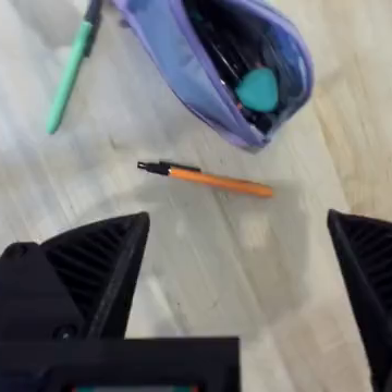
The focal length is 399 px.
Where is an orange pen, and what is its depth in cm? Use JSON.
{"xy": [206, 179], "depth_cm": 41.2}
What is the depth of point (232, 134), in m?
0.38
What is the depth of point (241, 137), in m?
0.36
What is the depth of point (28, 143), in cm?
39.2
